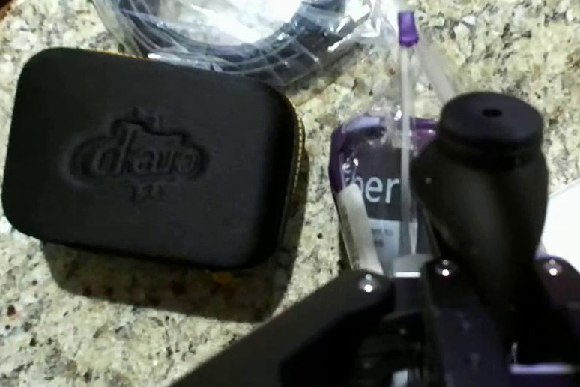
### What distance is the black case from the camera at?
~25.7 cm.

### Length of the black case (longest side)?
~13.5 cm.

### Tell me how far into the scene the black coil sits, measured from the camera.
~30.0 cm.

